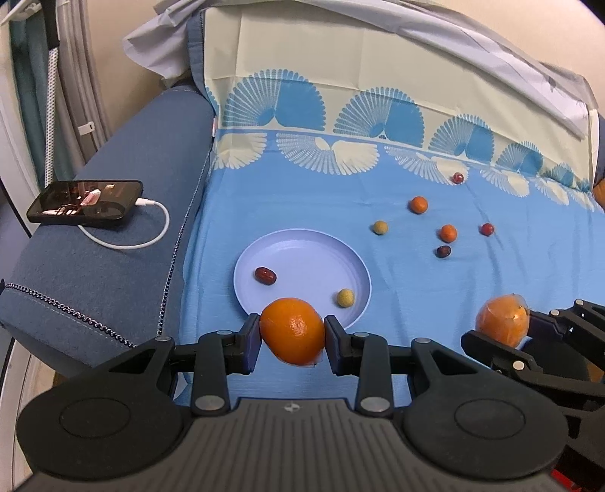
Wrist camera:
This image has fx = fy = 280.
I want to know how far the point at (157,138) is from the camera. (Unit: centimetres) I'd estimate 42.7 cm.
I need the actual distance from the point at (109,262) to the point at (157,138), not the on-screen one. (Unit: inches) Straight line: 11.1 in.
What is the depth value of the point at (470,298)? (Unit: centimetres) Roughly 41.8 cm.
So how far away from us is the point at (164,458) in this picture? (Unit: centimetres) Its depth is about 3.9 cm.
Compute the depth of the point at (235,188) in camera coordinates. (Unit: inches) That's 22.8 in.
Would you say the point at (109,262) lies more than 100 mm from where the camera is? yes
